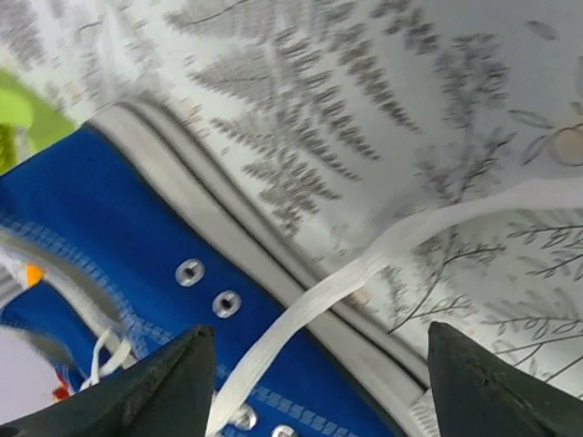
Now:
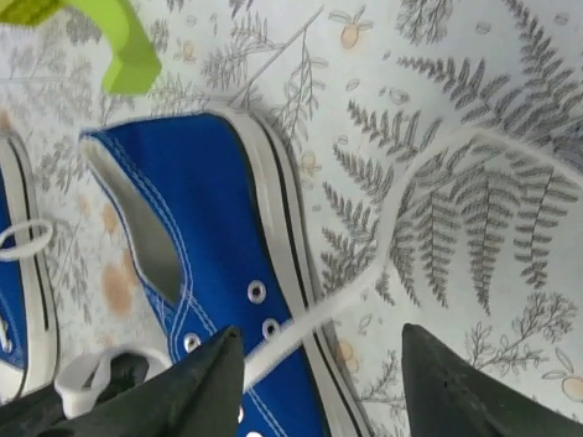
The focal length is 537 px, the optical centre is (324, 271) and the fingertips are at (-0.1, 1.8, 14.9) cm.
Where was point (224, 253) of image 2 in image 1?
[135, 250]
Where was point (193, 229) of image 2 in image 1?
[97, 245]
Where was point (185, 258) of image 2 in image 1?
[106, 281]
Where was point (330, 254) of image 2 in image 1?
[267, 190]
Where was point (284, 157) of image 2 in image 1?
[165, 122]
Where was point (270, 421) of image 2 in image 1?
[292, 411]
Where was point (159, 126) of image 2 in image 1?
[22, 169]
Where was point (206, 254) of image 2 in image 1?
[118, 263]
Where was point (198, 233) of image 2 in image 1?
[103, 246]
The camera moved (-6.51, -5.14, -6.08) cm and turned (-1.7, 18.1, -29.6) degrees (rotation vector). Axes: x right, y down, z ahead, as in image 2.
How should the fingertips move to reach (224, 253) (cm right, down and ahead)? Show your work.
In image 1: (135, 250)
Lens distortion: small
Without the rotation = (135, 250) rotated by (1.7, -18.1, 29.6) degrees = (-31, 74)
Shift in x = -31 - 224 = -255 px
Pixels from centre = -31 - 324 = -355 px
Depth = (focal length * move right - pixels from centre * move ahead) / shift = (537 * (-6.51) - (-355) * (-6.08)) / (-255) = (-3495.87 - 2158.4) / (-255) = -5654.27 / (-255) = 22.2 cm
Right of the camera = (x - centre x) * depth / focal length = (224 - 324) * 22.2 / 537 = -4.1 cm
Down from the camera = (y - centre y) * depth / focal length = (253 - 271) * 22.2 / 537 = -0.7 cm
Offset = (right, down, depth) - fingertips = (-4.1, -0.7, 22.2) - (-0.1, 1.8, 14.9) = (-4.0, -2.5, 7.3) cm
Between the fingers? no
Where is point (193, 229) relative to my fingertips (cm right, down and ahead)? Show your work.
In image 1: (97, 245)
Lens distortion: small
Without the rotation = (97, 245) rotated by (1.7, -18.1, 29.6) degrees = (-75, 42)
Shift in x = -75 - 193 = -268 px
Pixels from centre = -75 - 324 = -399 px
Depth = (focal length * move right - pixels from centre * move ahead) / shift = (537 * (-6.51) - (-399) * (-6.08)) / (-268) = (-3495.87 - 2425.92) / (-268) = -5921.79 / (-268) = 22.1 cm
Right of the camera = (x - centre x) * depth / focal length = (193 - 324) * 22.1 / 537 = -5.4 cm
Down from the camera = (y - centre y) * depth / focal length = (229 - 271) * 22.1 / 537 = -1.7 cm
Offset = (right, down, depth) - fingertips = (-5.4, -1.7, 22.1) - (-0.1, 1.8, 14.9) = (-5.3, -3.5, 7.2) cm
Between the fingers? no
